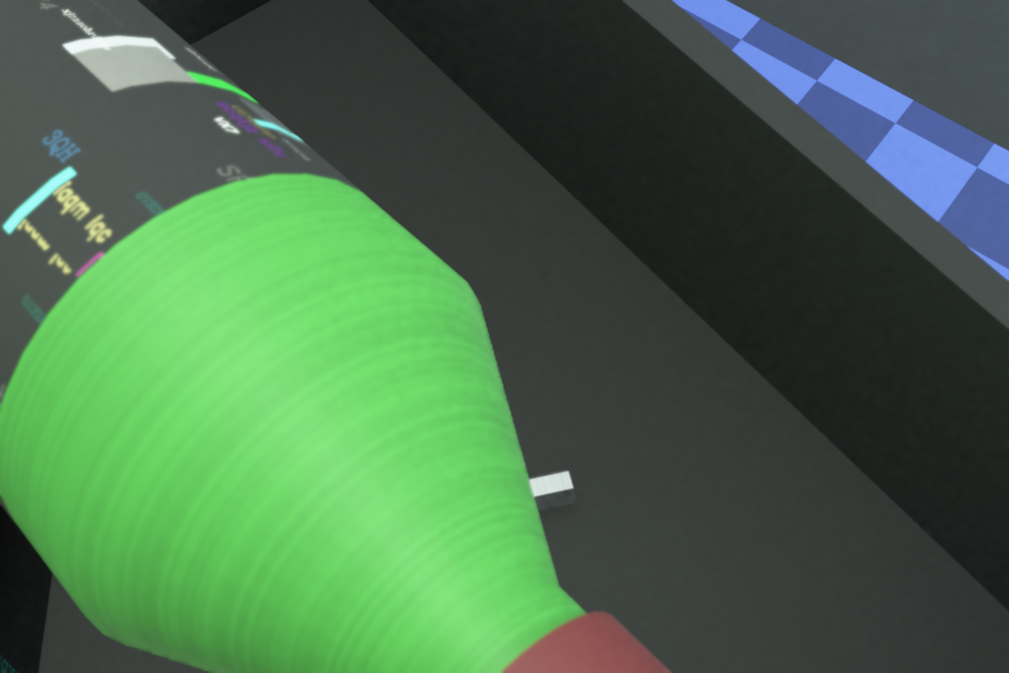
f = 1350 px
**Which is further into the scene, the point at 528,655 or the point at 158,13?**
the point at 158,13

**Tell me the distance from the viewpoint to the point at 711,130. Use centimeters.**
26.3cm

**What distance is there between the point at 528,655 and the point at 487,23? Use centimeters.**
19.3cm

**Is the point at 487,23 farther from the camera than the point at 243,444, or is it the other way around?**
the point at 487,23

